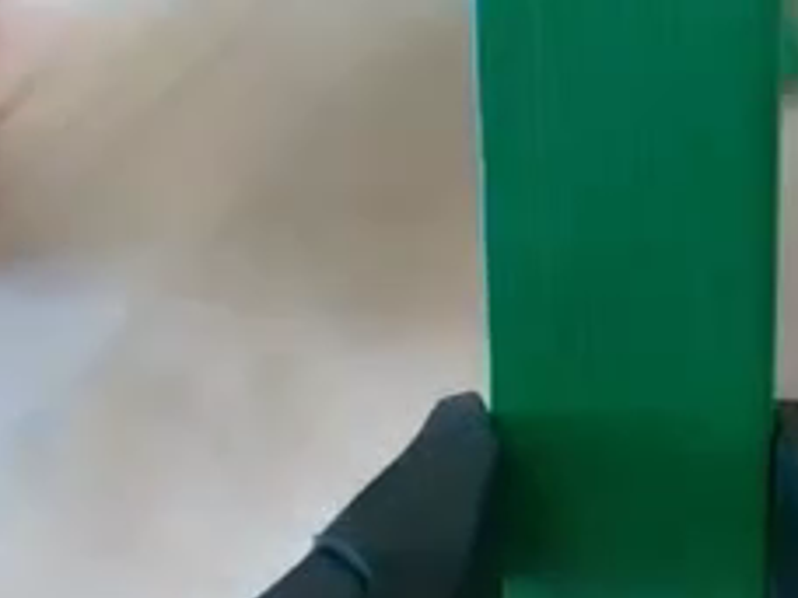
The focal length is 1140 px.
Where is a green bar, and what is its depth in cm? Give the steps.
Pixel: (631, 12)
Opposite edges: (491, 339), (771, 339)
Size in the image = 771 − 491 = 280 px
Physical size ≈ 2.3 cm
Distance = focal length × physical size ÷ size in the image = 1140 × 2.3 ÷ 280 = 9.4 cm
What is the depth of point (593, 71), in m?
0.088
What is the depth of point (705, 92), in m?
0.087
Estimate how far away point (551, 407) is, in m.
0.094
